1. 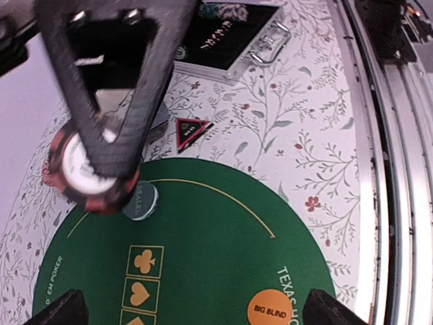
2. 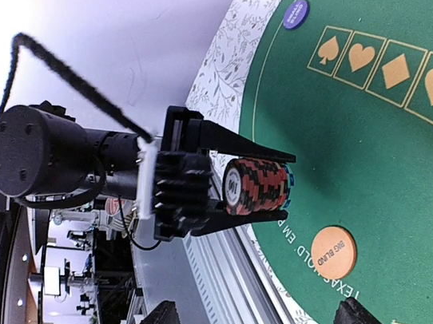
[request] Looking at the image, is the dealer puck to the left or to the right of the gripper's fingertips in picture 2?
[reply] right
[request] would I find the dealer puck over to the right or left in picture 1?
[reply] left
